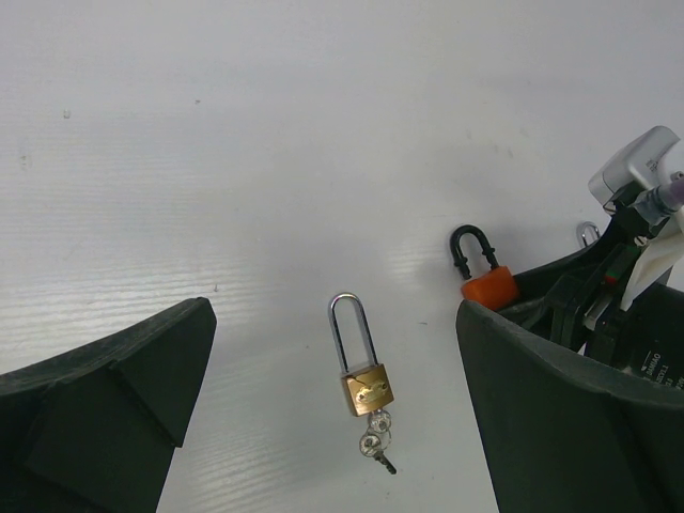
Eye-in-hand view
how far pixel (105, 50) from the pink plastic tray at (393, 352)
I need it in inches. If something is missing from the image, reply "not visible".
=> not visible
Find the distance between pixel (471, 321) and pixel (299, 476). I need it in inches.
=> 7.4in.
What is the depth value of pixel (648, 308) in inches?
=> 8.7in.
